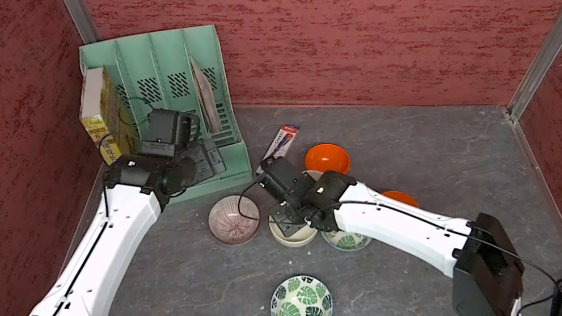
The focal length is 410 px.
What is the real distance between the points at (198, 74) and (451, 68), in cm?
70.2
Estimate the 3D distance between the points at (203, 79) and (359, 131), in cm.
45.8
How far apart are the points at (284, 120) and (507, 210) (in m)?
0.637
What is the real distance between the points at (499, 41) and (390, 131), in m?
0.372
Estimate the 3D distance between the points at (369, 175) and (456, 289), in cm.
59.0
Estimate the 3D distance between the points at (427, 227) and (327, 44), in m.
0.691
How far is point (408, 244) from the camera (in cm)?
54.5
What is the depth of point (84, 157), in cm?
106.3
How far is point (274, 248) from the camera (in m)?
0.945
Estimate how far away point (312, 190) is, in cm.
62.1
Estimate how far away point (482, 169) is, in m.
1.100
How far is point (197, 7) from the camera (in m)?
1.010
